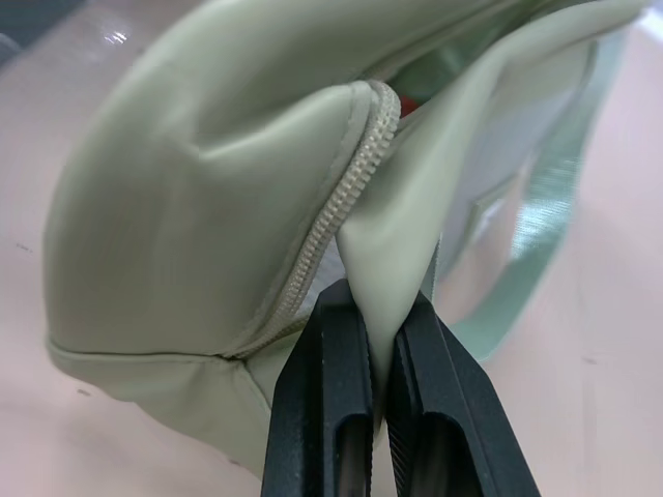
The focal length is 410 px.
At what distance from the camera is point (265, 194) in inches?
2.72

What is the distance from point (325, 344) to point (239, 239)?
2.5 centimetres

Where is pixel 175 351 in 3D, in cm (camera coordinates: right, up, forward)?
(-3.5, -2.4, 9.3)

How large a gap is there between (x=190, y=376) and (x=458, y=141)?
0.082 metres

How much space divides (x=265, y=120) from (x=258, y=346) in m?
0.053

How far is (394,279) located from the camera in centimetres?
6.9

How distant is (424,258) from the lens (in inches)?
2.86

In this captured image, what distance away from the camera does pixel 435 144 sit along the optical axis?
7.3 centimetres

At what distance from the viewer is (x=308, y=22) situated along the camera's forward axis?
0.065 meters

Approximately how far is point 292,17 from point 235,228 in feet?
0.116

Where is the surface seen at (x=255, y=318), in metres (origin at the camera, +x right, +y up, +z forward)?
(-0.015, -0.015, 0.088)

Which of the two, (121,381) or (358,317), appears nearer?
(358,317)

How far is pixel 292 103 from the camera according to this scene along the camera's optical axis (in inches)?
2.74

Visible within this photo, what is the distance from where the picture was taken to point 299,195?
0.233 feet

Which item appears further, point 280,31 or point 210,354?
point 210,354

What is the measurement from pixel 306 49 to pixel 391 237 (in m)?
0.034

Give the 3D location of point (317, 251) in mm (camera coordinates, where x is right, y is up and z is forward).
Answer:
(-2, -1, 77)

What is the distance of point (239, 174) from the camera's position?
0.216 feet

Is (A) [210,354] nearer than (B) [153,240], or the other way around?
(B) [153,240]

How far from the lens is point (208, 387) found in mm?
104
